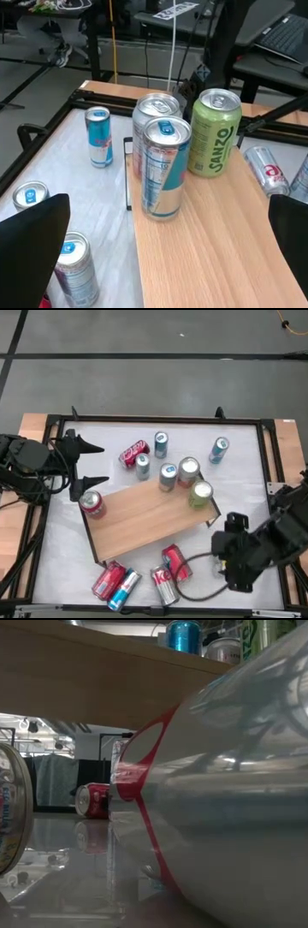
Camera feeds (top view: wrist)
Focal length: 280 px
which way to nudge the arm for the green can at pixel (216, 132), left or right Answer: right
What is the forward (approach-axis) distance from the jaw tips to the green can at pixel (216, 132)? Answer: about 258 mm
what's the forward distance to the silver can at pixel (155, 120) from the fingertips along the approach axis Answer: about 208 mm
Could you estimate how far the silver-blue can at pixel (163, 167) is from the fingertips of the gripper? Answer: about 196 mm
